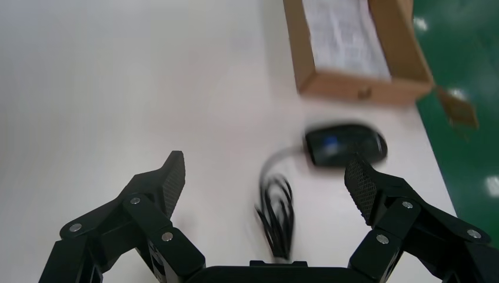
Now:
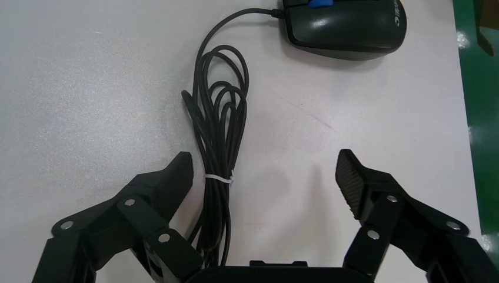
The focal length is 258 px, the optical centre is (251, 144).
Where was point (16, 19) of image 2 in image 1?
[148, 166]
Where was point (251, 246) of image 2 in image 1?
out of view
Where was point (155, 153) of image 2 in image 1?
[229, 241]
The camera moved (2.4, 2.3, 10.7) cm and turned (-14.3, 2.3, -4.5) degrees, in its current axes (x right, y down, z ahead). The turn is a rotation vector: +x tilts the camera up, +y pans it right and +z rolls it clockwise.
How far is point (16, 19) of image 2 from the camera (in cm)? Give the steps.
Same point in image 1: (148, 166)
Lens distortion: small
With the camera's turn undone = (148, 166) rotated by (14.3, -2.3, 4.5) degrees = (135, 92)
Disparity in x = 135 − 16 = 119 px
Pixels from centre = 135 − 251 = -116 px
Depth = (focal length × move right − pixels from centre × move ahead) ÷ disparity = (258 × 2.4 − (-116) × 10.7) ÷ 119 = (619.2 − (-1241.2)) ÷ 119 = 1860.4 ÷ 119 = 15.6 cm
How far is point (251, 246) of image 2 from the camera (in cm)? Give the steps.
Same point in image 1: out of view, so can't triangulate
Estimated depth ≈ 17.6 cm
